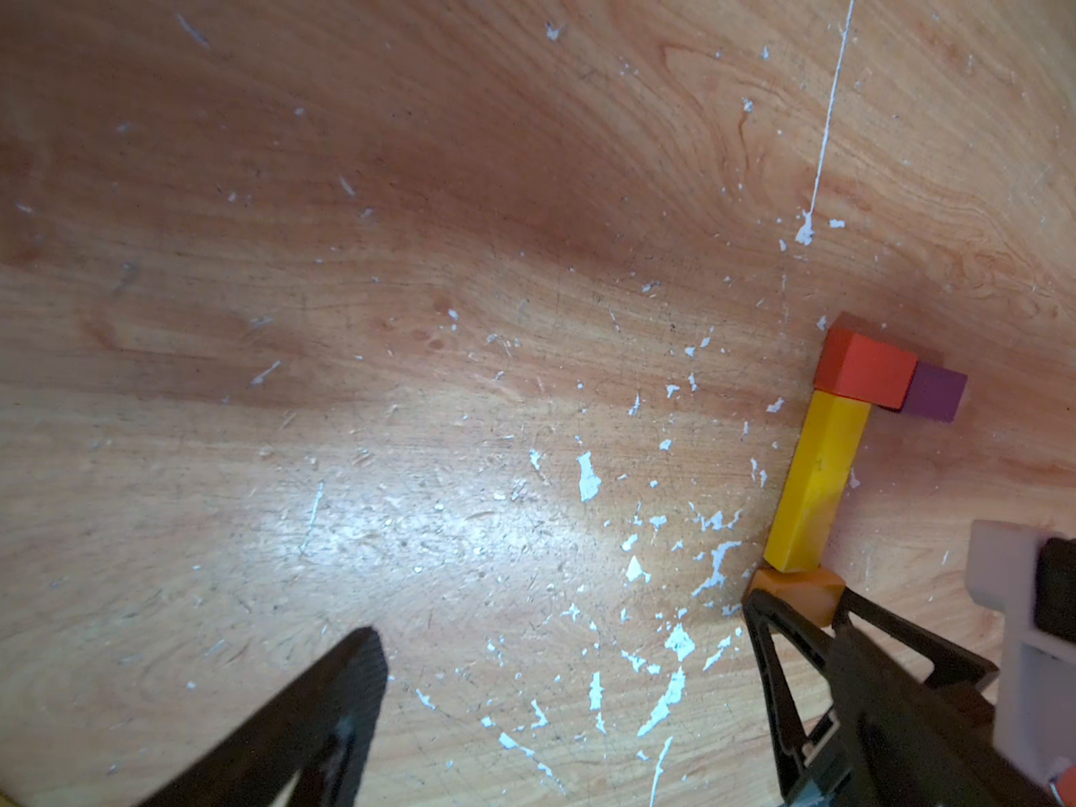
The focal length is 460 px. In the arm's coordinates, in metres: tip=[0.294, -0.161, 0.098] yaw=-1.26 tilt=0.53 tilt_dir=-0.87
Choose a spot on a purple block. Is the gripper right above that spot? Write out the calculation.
Purple block: pixel (935, 393)
Spot straight below the gripper: (494, 486)
Error right in the image: about 0.249 m
Error up in the image: about 0.003 m
Image right, in the arm's axes = (cos(yaw), sin(yaw)) = (cos(-1.26), sin(-1.26)) = (0.306, -0.952)
Image up, in the arm's axes = (-sin(yaw), cos(yaw)) = (0.952, 0.306)
Move = error right * image right + error up * image up = 0.249 * (0.306, -0.952) + 0.003 * (0.952, 0.306) = (0.079, -0.236) m
Target = tip + move = (0.294, -0.161) + (0.079, -0.236) = (0.373, -0.397) m
Distance to move = sqrt(0.079^2 + (-0.236)^2) = 0.249 m
Lined up (within 0.02 m)? 0.249 >= 0.02, so no
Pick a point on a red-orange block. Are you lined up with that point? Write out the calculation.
Red-orange block: pixel (864, 369)
Spot straight below the gripper: (494, 486)
Error right in the image: about 0.180 m
Error up in the image: about 0.024 m
Image right, in the arm's axes = (cos(yaw), sin(yaw)) = (cos(-1.26), sin(-1.26)) = (0.306, -0.952)
Image up, in the arm's axes = (-sin(yaw), cos(yaw)) = (0.952, 0.306)
Move = error right * image right + error up * image up = 0.180 * (0.306, -0.952) + 0.024 * (0.952, 0.306) = (0.078, -0.164) m
Target = tip + move = (0.294, -0.161) + (0.078, -0.164) = (0.372, -0.325) m
Distance to move = sqrt(0.078^2 + (-0.164)^2) = 0.182 m
Lined up (within 0.02 m)? 0.182 >= 0.02, so no
